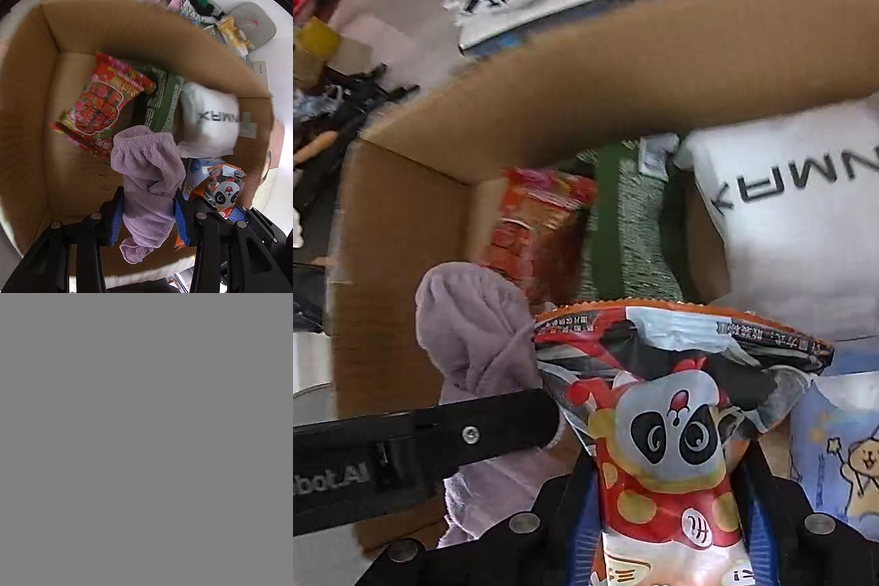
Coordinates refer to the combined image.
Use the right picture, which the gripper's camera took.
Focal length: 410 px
Prompt: distance from camera to the orange panda snack bag at pixel (674, 420), in centimetres? Leave out the unit.
Response: 9.7

Prompt: I want to know how far the white pillow pack at pixel (822, 232) is from the camera. I need it in centimetres. Leave out the unit.
Response: 14.3

Prompt: I want to know how far the surface at (399, 485) is from the camera. I need it in centimetres. Leave out the unit.
Response: 7.8

Prompt: So how far away from us is the blue cartoon pack at pixel (875, 453) in this picture, in centimetres? Leave out the unit.
Response: 13.9

Prompt: Would you say the sock at pixel (472, 325) lies more than 9.9 centimetres from where the camera is?
Response: yes

Prompt: Report the depth value at the surface at (337, 344). I need it in centimetres. Leave out the unit.
Response: 21.5

Prompt: What's the z-distance of the surface at (456, 296) from the camera, in centimetres? Leave out the unit.
Response: 14.9

